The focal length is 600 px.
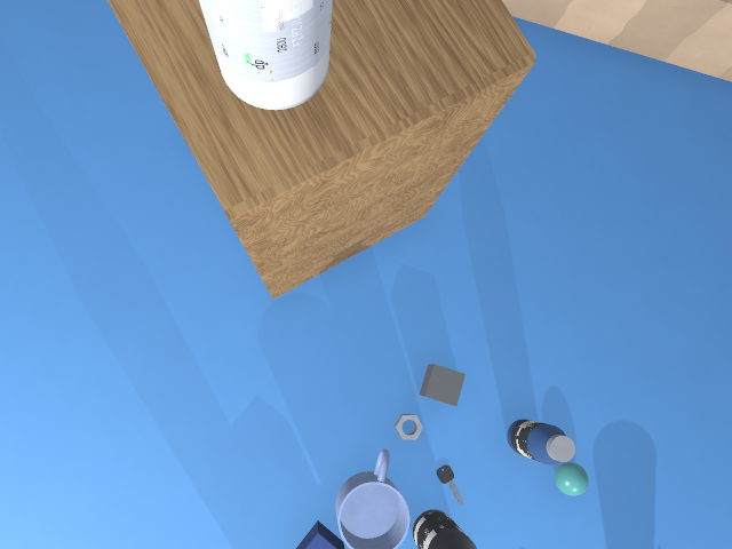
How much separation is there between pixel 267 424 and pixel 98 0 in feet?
2.162

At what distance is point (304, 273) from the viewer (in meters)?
0.772

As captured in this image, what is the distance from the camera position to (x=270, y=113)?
41.1 cm

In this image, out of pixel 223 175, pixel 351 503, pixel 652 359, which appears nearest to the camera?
pixel 223 175

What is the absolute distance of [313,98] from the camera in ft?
1.364

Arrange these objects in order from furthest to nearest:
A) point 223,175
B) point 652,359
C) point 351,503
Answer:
point 652,359, point 351,503, point 223,175

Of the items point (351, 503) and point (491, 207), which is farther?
point (491, 207)

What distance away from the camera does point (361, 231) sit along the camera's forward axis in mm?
706

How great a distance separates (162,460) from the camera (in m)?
0.787

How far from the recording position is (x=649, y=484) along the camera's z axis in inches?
32.94

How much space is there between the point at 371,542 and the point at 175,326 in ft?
1.255

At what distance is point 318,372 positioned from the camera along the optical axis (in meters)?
0.822

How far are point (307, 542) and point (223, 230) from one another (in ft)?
1.393

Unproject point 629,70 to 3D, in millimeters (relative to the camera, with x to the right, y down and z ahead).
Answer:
(410, -318, 936)

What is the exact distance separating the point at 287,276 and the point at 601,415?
1.589 feet

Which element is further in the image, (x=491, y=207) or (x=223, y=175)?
(x=491, y=207)

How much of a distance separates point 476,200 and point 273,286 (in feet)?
1.095

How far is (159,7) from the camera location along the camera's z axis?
16.41 inches

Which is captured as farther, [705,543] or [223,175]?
[705,543]

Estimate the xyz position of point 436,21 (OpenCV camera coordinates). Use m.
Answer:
(0.051, -0.182, 0.433)

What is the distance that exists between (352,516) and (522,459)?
0.243 metres

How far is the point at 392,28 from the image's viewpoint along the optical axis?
0.430 meters

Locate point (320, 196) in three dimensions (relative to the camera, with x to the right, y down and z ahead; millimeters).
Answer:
(-35, -60, 463)
